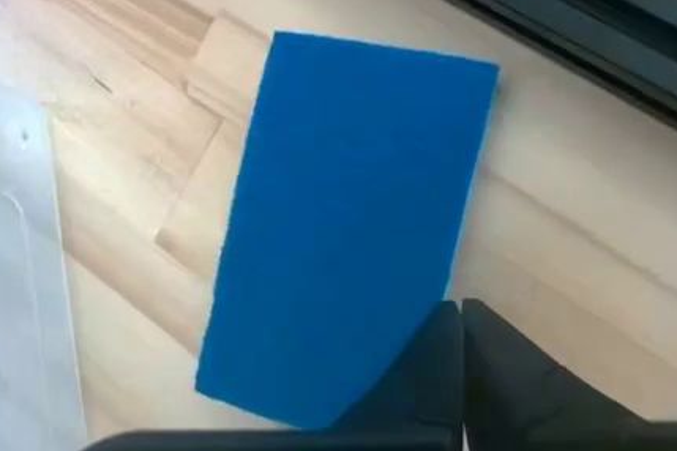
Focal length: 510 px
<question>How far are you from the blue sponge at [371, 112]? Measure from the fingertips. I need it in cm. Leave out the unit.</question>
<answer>6.0</answer>
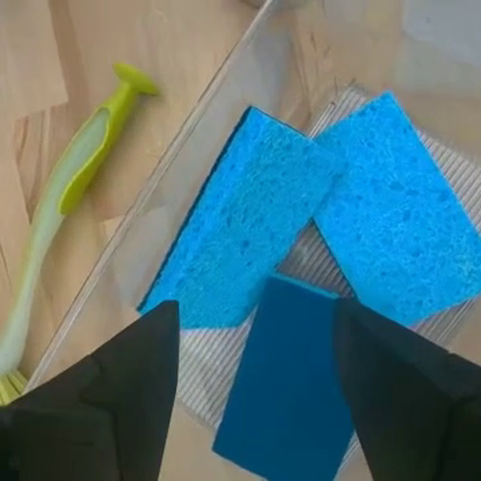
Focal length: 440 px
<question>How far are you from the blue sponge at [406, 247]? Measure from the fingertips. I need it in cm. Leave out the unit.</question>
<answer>12.5</answer>
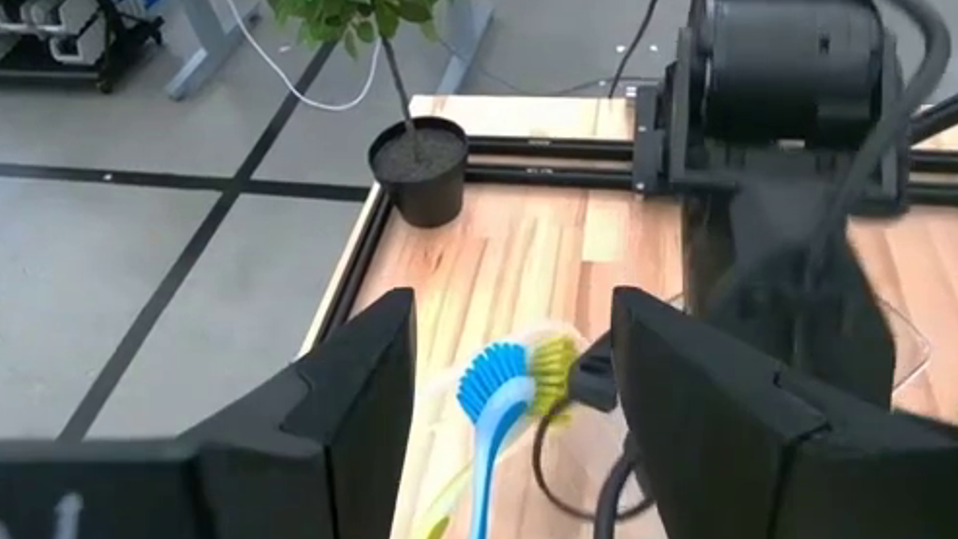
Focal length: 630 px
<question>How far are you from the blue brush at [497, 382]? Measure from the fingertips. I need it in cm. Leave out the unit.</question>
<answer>35.8</answer>
